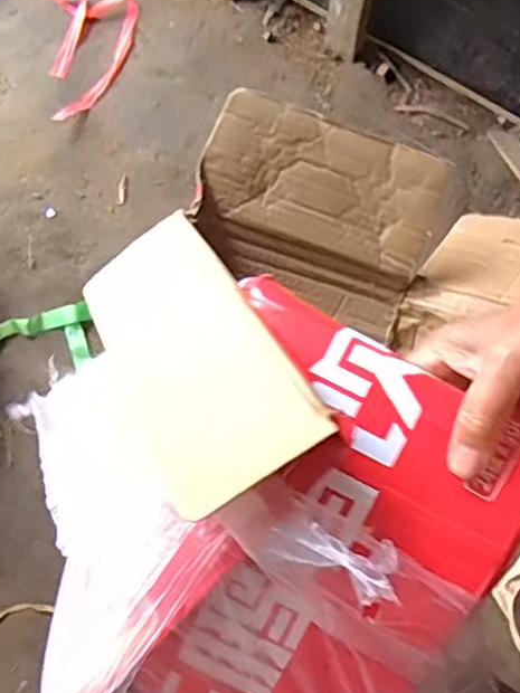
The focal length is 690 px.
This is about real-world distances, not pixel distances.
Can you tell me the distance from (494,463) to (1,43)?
1319mm

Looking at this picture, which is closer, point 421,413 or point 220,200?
point 421,413

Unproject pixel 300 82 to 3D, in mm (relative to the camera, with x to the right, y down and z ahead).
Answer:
(75, -499, 1330)

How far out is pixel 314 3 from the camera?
4.450ft

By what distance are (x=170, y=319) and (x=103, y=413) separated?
0.068m

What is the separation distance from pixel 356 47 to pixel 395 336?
976 mm

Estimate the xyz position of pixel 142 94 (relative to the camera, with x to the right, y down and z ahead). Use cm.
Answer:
(-22.0, -46.9, 129.3)

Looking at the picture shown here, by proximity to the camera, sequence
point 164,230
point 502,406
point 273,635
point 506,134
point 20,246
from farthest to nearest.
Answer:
point 506,134 > point 20,246 > point 164,230 > point 273,635 > point 502,406

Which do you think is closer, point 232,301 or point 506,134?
point 232,301

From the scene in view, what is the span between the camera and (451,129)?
1329mm

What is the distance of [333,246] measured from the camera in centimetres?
53.5

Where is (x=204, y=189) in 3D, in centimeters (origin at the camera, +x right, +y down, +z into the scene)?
(-4.3, -11.8, 52.4)

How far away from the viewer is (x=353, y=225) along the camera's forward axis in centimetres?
53.1

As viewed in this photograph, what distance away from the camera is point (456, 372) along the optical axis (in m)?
0.365

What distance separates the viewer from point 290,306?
391mm

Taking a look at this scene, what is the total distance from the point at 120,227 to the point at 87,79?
314 millimetres

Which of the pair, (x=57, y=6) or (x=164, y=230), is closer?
(x=164, y=230)

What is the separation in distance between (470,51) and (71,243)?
77.5 cm

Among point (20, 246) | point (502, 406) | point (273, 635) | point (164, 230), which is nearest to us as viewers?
point (502, 406)

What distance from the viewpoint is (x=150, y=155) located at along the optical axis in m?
1.269

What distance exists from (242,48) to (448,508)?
1.209 meters

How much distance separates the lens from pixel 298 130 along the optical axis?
0.517m

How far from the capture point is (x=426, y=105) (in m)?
1.339
